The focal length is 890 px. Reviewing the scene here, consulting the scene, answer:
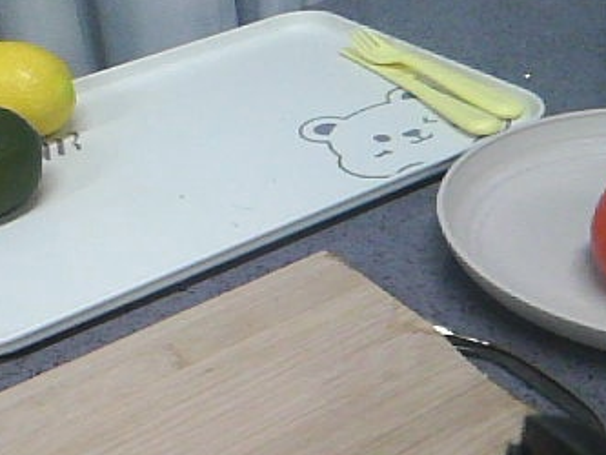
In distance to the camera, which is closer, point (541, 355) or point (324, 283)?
point (541, 355)

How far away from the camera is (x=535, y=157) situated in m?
0.502

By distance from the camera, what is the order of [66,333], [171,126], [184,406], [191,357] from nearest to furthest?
[184,406] < [191,357] < [66,333] < [171,126]

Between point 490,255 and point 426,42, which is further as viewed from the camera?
point 426,42

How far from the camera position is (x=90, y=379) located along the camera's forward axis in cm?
36.8

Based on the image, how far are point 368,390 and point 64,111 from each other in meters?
0.311

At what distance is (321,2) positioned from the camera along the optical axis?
78.4 cm

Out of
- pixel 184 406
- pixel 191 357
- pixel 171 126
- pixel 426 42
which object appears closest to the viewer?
pixel 184 406

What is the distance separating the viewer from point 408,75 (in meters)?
0.616

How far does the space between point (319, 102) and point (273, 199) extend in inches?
4.98

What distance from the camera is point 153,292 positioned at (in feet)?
1.443

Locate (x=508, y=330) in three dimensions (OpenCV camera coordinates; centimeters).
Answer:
(8.9, 4.5, 40.3)

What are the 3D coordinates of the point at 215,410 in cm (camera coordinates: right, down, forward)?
(-3.4, 7.3, 35.1)

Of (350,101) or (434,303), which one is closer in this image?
(434,303)

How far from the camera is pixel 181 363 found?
1.230 feet

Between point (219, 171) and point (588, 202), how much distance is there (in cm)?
20.3

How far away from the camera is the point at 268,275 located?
423 mm

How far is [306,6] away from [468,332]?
0.451 m

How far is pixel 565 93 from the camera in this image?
594 mm

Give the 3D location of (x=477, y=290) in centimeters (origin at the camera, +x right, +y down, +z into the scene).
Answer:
(8.0, 2.9, 42.8)

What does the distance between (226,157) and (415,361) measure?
22.5cm

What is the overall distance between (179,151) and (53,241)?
11.3 centimetres

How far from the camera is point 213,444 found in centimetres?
33.5
